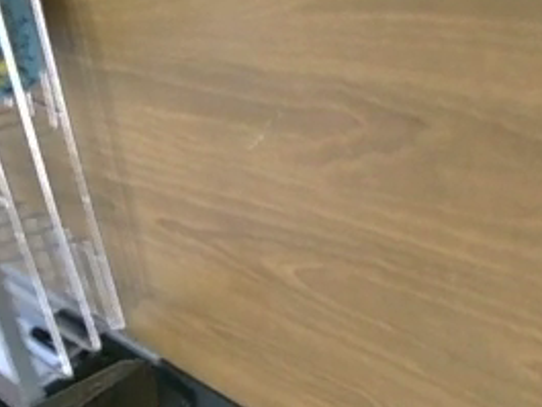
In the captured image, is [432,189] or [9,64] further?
[9,64]

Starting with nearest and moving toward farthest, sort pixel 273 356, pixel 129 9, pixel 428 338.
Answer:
pixel 428 338 < pixel 129 9 < pixel 273 356

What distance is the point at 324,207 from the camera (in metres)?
0.411

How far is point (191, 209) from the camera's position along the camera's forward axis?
0.515 metres

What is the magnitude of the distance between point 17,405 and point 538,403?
39.4 centimetres

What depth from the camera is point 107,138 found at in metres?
0.558

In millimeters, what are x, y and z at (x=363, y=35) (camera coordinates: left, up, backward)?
(-40, 71, -343)

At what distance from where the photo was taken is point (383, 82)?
34.6cm

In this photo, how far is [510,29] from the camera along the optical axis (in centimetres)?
28.7

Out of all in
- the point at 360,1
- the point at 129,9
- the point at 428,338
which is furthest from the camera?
the point at 129,9

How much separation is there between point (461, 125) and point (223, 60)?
15.1 cm

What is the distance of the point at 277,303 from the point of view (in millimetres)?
484

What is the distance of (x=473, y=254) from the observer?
13.56 inches

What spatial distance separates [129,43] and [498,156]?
25.6 cm

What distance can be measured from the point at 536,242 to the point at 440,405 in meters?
0.129

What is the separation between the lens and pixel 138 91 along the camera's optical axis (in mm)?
502

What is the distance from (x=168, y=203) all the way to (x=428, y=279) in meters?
0.214

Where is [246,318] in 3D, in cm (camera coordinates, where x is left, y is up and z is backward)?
(1.5, -7.4, -51.9)

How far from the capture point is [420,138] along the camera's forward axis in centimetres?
34.1

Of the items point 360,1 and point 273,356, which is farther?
point 273,356

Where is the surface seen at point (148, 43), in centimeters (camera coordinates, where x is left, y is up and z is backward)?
(6.8, 9.0, -47.3)

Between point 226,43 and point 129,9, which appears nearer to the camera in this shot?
point 226,43

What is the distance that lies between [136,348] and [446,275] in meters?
0.370
